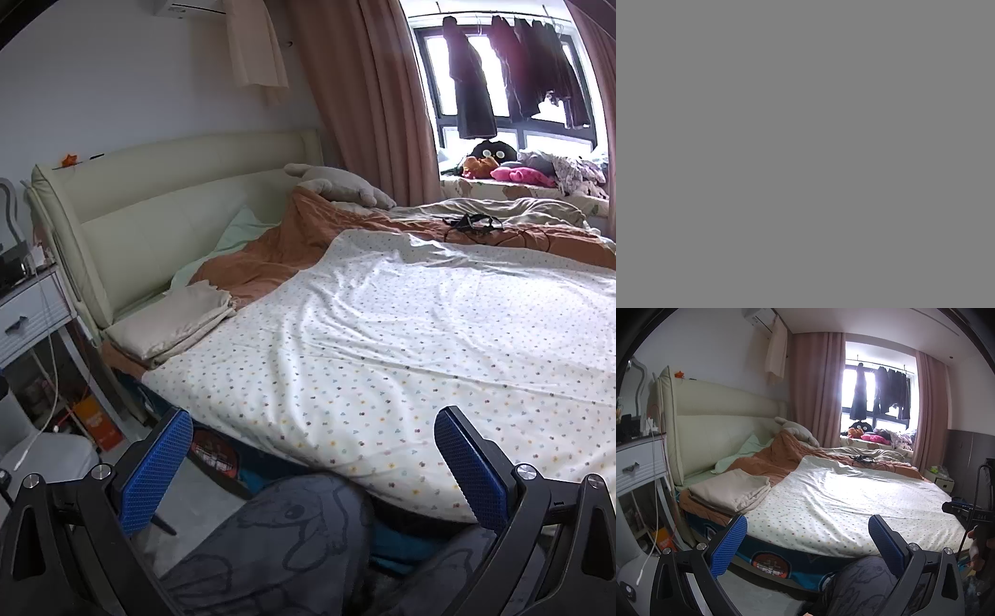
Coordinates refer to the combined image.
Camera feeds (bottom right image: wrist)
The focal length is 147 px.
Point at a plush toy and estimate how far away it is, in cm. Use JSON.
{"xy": [798, 431], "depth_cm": 140.9}
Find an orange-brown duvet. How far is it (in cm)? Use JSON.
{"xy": [782, 459], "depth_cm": 119.1}
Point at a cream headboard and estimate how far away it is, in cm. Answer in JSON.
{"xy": [723, 422], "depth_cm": 94.8}
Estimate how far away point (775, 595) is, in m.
0.508
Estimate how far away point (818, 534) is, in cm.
41.9
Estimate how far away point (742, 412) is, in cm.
118.0
